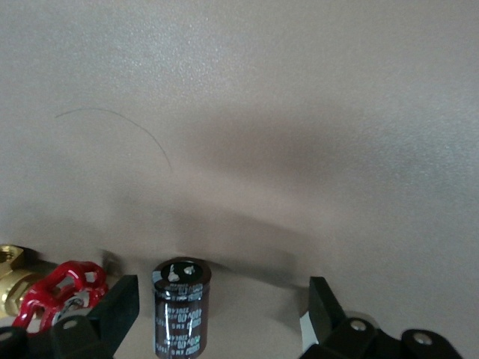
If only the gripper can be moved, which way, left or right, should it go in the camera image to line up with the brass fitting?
left

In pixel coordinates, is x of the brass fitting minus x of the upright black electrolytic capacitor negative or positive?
negative

